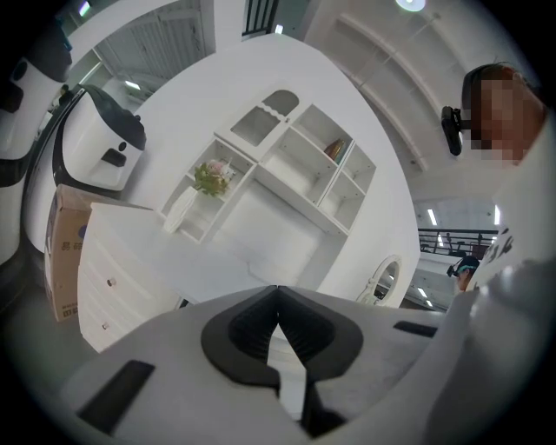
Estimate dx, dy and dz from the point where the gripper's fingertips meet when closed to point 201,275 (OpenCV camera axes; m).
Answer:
(-0.257, 0.125, 0.274)

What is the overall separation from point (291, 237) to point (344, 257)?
529 millimetres

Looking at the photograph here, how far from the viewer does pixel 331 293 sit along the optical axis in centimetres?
102.1

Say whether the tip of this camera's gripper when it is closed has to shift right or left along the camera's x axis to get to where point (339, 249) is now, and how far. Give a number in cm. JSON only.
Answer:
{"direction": "right", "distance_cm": 39.2}

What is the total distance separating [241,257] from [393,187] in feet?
5.897

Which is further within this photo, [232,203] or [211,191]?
[232,203]

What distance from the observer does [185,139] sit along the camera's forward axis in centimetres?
76.2

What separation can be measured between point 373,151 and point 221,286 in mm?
1783

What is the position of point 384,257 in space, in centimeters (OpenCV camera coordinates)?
(120.0, 39.7, 120.4)

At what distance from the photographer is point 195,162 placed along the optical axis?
580 mm

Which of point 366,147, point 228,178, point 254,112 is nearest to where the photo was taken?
point 228,178

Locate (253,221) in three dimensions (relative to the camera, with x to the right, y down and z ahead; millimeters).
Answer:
(-163, -7, 889)

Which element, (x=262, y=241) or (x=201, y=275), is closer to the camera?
(x=201, y=275)

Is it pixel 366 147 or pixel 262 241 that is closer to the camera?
pixel 262 241

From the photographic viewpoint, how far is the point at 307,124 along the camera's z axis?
921 mm

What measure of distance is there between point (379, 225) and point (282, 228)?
40.96 inches

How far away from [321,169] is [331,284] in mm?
941

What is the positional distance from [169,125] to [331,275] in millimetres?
1818

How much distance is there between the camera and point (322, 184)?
2.704ft

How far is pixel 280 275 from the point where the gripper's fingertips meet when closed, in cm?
88.2

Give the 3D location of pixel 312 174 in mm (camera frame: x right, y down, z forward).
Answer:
(278, -380, 984)

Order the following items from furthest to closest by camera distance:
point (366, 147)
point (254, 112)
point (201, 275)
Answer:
1. point (366, 147)
2. point (254, 112)
3. point (201, 275)

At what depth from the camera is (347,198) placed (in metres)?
0.984

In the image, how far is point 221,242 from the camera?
32.94 inches

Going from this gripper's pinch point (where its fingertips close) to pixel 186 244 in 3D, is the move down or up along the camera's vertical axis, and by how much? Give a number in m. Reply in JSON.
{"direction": "down", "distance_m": 0.044}

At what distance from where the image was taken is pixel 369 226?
1122 millimetres

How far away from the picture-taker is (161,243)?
36.1 centimetres
